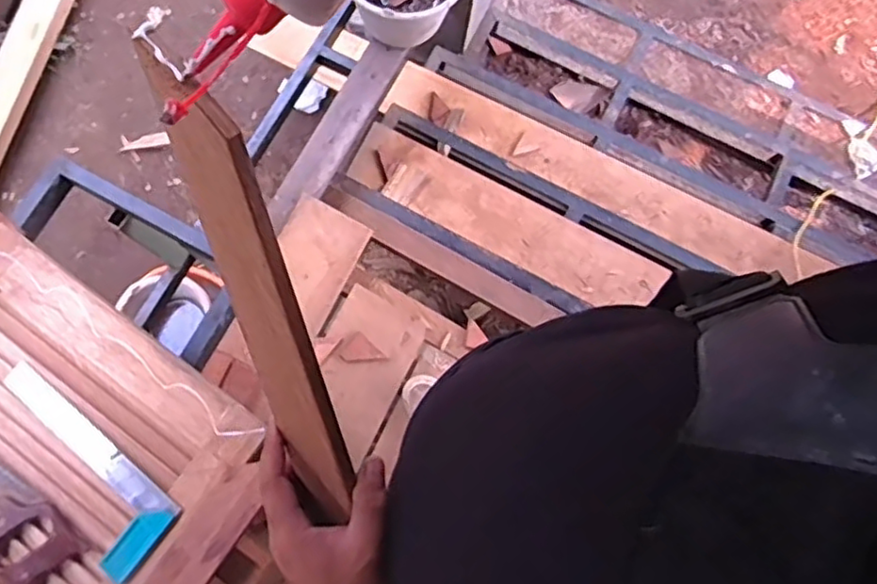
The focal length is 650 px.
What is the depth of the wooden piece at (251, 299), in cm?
39.8
